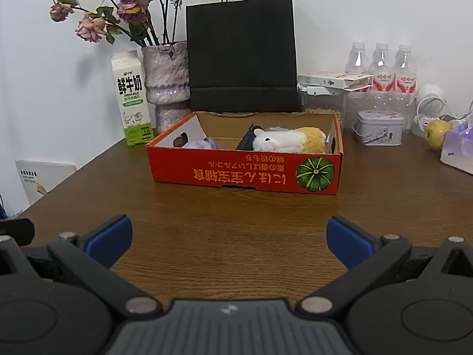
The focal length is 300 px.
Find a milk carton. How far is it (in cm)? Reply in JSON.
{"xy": [131, 98], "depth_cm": 71.2}
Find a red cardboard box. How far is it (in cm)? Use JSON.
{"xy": [246, 177], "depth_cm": 48.2}
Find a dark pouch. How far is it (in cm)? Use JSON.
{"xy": [248, 141], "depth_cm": 51.7}
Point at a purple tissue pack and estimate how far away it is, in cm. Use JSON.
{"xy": [469, 148], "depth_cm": 45.0}
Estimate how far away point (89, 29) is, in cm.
58.7
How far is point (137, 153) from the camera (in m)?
0.690
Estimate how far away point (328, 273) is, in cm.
30.1
